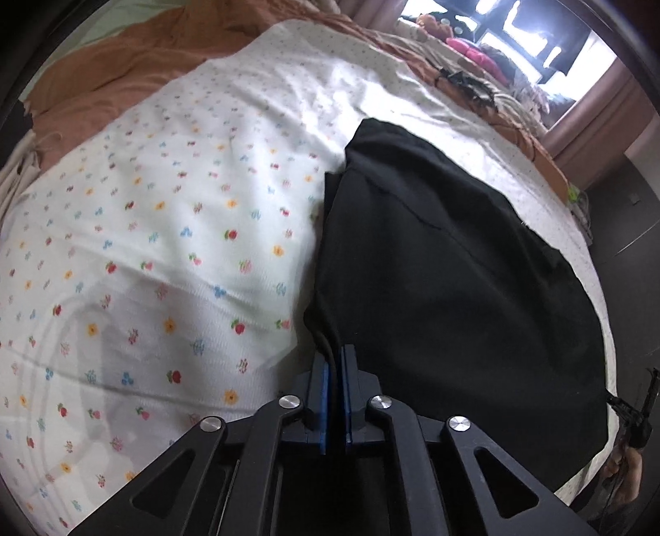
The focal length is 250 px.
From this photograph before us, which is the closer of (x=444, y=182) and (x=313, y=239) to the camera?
(x=313, y=239)

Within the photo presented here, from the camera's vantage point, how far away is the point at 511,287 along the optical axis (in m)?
0.19

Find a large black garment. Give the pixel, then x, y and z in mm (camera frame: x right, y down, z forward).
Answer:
(446, 289), at (77, 2, 161)

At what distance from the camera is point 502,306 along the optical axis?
0.577 ft

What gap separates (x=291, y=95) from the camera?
0.28 meters

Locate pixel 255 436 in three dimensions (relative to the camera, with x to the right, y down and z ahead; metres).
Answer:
(-0.021, 0.041, 0.059)

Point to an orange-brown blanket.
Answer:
(136, 70)

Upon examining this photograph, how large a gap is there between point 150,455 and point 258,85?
0.41 meters

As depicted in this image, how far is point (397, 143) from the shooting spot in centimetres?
22.0

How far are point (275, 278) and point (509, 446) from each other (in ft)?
0.68

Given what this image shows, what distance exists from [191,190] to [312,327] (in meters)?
0.12

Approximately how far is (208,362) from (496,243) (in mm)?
249

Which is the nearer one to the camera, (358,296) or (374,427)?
(374,427)

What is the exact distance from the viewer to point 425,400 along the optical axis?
0.415 ft

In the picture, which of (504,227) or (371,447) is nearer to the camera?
(371,447)

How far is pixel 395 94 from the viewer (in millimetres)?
431

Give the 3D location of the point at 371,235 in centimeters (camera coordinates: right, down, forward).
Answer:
(2.5, -3.2, 16.0)

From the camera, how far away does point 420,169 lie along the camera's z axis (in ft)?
0.70

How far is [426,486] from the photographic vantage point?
4.1 centimetres

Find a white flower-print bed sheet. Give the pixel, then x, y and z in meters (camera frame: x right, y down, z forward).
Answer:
[165,248], at (-0.096, -0.022, 0.123)
